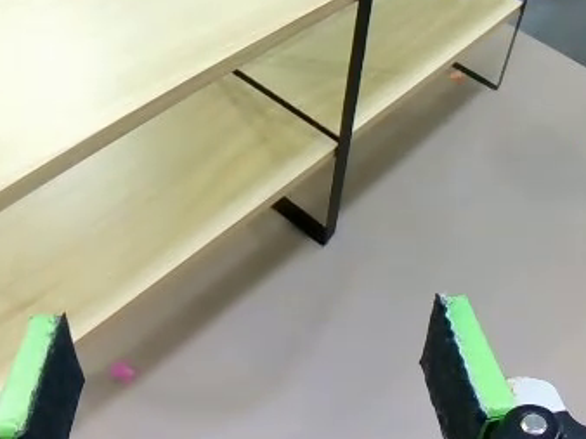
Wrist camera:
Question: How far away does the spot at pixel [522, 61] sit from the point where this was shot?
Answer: 97.9 centimetres

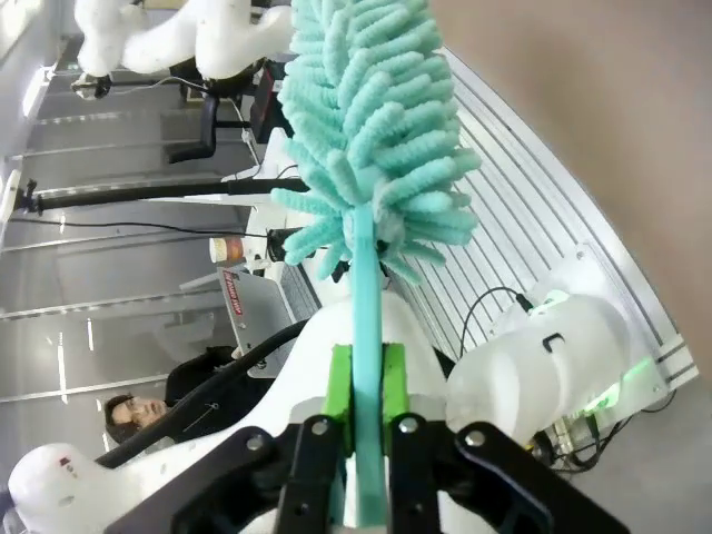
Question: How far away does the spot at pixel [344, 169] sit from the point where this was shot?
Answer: 14.6 centimetres

